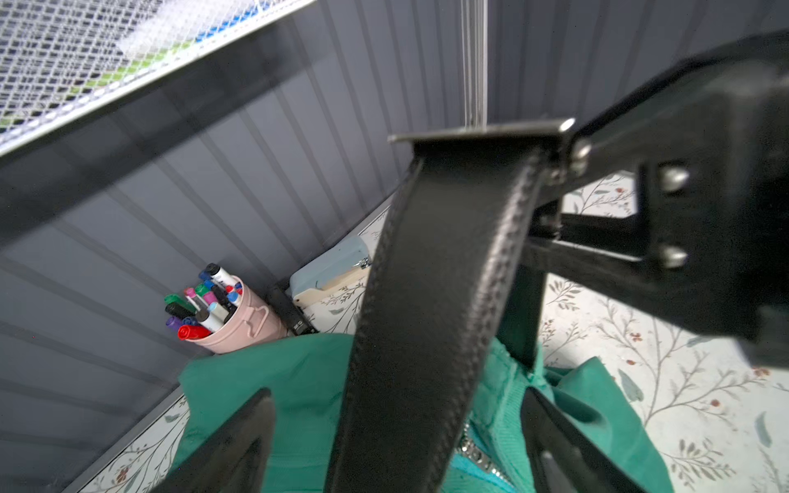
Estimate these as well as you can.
How much space is there between your fingertips and the blue stapler at [341, 268]?
Options: 0.37 m | 0.74 m

0.37 m

